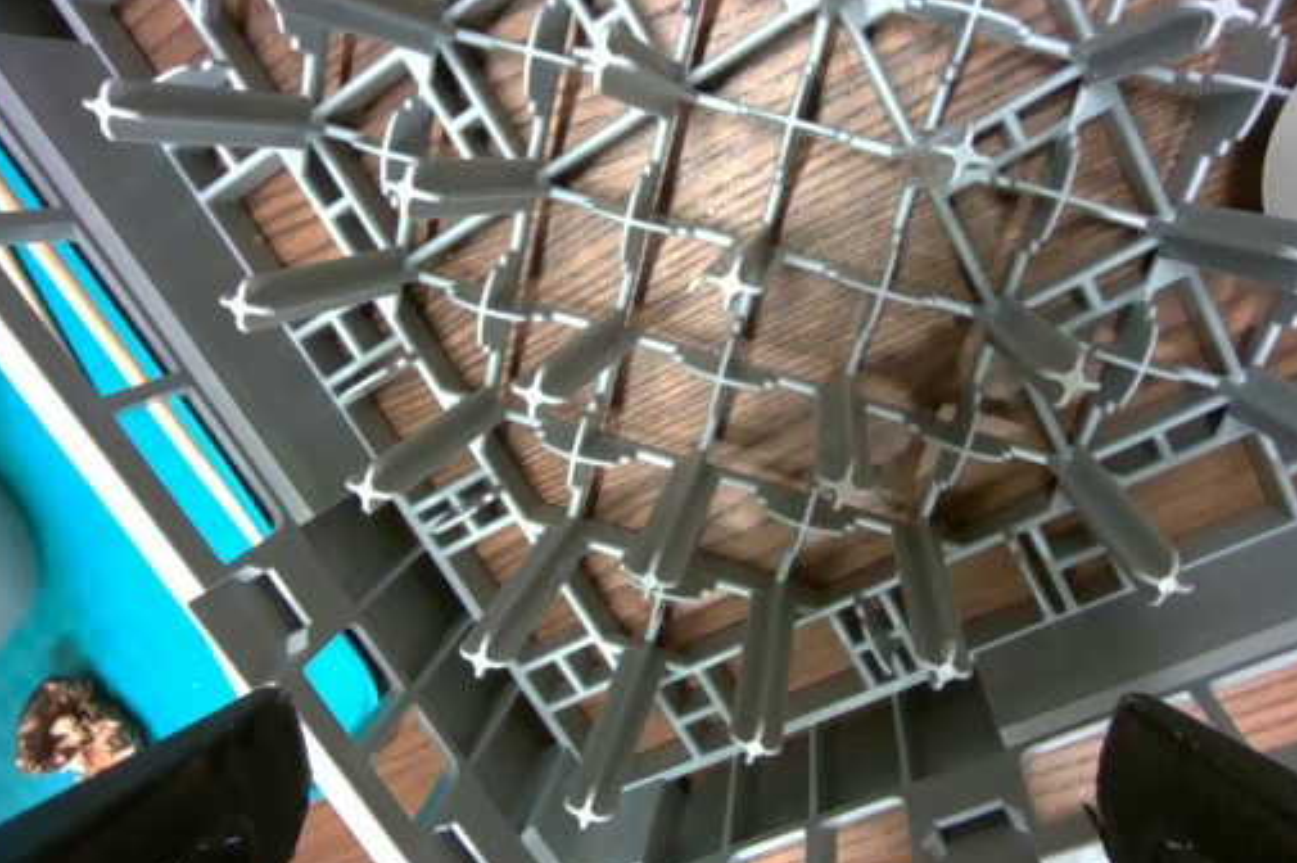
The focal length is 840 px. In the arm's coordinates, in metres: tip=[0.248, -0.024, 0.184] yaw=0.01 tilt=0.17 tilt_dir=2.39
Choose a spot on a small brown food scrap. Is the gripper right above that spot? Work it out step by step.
Small brown food scrap: at (75, 733)
Going straight down, the gripper lands at: (771, 367)
Offset right in the picture ~ -0.282 m
Offset up in the picture ~ -0.163 m
Picture right, in the arm's axes = (cos(yaw), sin(yaw)) = (cos(0.01), sin(0.01)) = (1.000, 0.010)
Picture up, in the arm's axes = (-sin(yaw), cos(yaw)) = (-0.010, 1.000)
Move = offset right * picture right + offset up * picture up = -0.282 * (1.000, 0.010) + (-0.163) * (-0.010, 1.000) = (-0.280, -0.166) m
Target = tip + move = (0.248, -0.024) + (-0.280, -0.166) = (-0.032, -0.190) m
Distance to move = sqrt((-0.280)**2 + (-0.166)**2) = 0.326 m
Lined up (within 0.02 m)? 0.326 >= 0.02, so no
